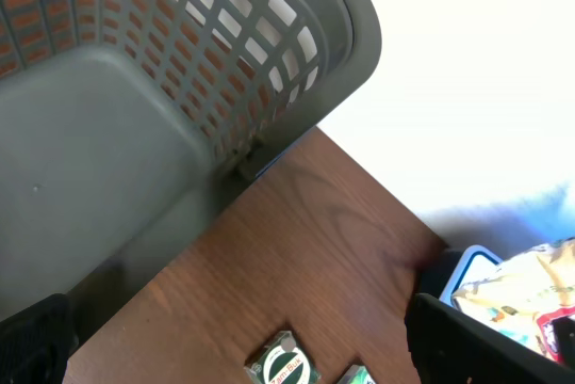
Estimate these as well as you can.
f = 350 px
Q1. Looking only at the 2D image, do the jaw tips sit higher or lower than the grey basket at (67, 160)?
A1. lower

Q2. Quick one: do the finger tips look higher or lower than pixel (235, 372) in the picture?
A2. higher

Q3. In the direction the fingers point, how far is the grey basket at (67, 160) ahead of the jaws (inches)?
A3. 10.7

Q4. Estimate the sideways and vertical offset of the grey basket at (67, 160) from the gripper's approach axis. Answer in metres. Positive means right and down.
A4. -0.179, 0.058

